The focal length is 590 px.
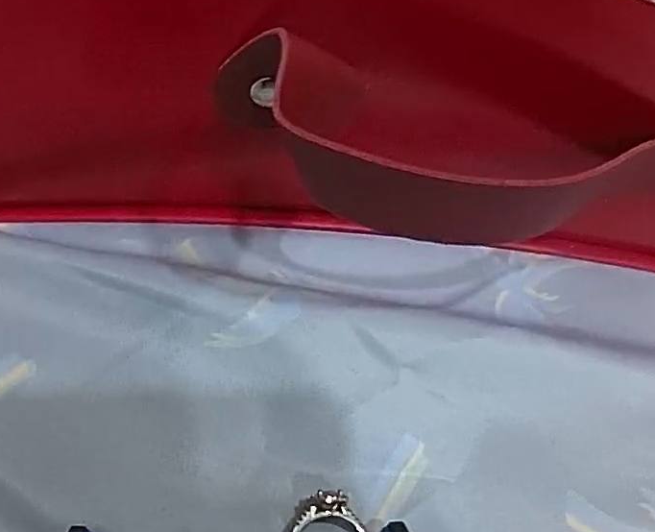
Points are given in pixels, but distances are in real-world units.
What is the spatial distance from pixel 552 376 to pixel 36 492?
13.7 cm

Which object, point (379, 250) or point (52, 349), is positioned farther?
point (379, 250)

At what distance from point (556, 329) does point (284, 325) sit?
0.080 metres

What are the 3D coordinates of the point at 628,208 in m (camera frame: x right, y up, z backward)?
(0.097, 0.022, -0.174)

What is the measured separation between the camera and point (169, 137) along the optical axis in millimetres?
153

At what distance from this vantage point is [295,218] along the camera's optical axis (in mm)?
177

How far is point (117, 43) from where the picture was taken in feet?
0.417

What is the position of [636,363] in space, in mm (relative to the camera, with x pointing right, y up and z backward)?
(96, -25, -162)

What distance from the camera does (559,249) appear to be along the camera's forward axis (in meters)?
0.187

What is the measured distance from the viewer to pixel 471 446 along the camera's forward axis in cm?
13.8

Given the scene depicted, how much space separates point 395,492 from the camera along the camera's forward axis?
0.128 meters

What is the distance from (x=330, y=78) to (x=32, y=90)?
0.076 meters

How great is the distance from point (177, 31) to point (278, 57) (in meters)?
0.024

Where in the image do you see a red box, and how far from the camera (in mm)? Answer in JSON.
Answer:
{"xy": [137, 74], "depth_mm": 135}

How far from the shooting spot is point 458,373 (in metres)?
0.150

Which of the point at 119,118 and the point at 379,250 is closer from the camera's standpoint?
the point at 119,118

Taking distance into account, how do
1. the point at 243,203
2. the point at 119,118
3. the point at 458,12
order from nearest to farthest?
the point at 458,12, the point at 119,118, the point at 243,203

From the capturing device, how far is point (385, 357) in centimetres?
15.0
